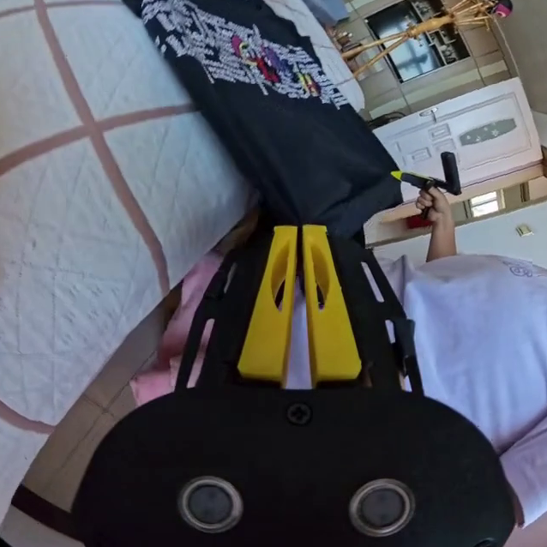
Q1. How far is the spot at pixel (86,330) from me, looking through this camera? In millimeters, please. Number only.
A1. 168

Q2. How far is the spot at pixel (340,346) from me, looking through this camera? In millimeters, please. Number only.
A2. 72

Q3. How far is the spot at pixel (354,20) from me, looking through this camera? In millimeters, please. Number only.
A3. 2258

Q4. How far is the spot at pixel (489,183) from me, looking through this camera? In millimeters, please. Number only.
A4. 1891

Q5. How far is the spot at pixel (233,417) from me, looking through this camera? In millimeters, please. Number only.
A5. 53

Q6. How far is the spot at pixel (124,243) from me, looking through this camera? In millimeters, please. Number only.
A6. 193

